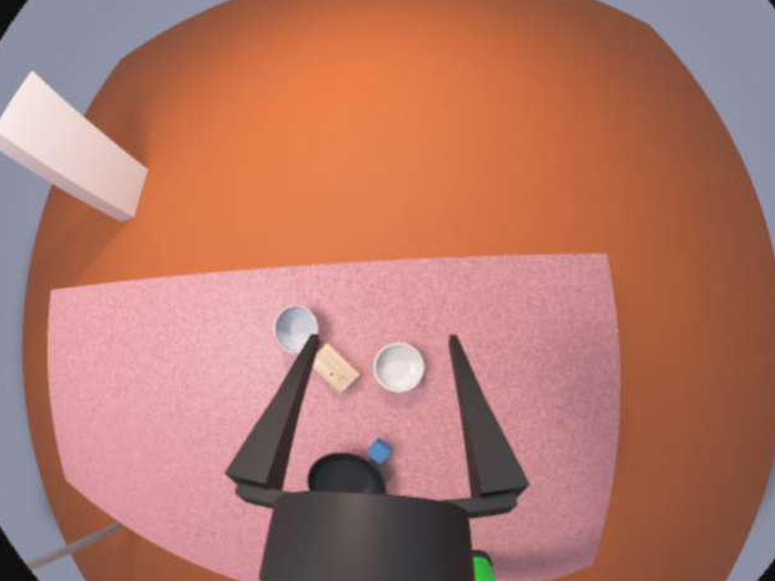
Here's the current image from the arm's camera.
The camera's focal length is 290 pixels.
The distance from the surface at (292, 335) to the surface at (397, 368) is 202 mm.
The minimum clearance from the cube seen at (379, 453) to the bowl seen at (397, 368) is 94 mm.
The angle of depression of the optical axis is 79°.
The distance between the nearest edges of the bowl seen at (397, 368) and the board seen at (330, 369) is 26 mm.
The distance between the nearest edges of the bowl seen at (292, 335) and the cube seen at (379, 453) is 199 mm.
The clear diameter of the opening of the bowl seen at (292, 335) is 80 mm.
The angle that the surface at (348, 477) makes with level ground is 0°.
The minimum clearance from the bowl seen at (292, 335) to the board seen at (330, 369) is 17 mm.
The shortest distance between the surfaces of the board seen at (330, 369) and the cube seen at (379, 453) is 104 mm.
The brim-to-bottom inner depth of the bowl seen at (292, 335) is 29 mm.
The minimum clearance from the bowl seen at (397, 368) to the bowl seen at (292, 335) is 107 mm.
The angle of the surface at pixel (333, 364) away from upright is 90°.
